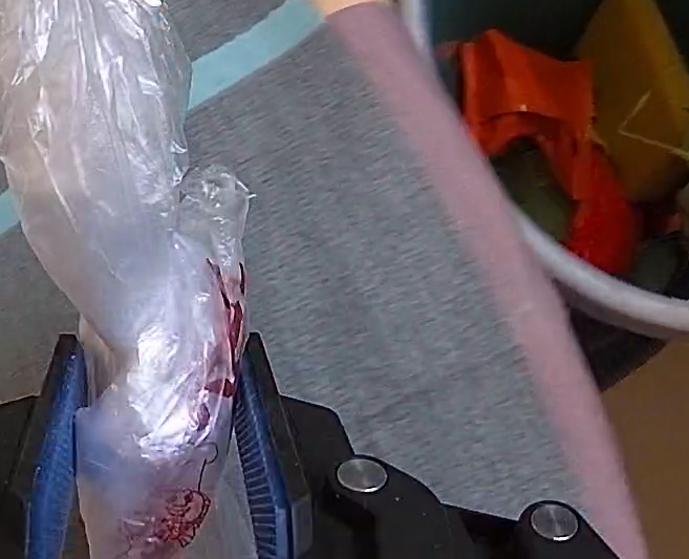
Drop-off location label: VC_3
Q: what depth is point (510, 510) at
In inches, please.
A: 5.7 inches
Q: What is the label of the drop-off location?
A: The drop-off location is labelled VC_3.
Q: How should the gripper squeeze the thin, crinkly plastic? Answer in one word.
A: Gently
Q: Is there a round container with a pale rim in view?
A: Yes, at the upper right.
Q: Depth check: is the point near (380, 189) in front of point (364, 514) from the camera's point of view?
A: No
Q: How far away from the viewer does the point near (105, 147) sit? In inches, please.
A: 3.2 inches
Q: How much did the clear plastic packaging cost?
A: Can't tell from the photo.
Q: How far is point (561, 493) from where the picture was taken? In inches, please.
A: 5.7 inches
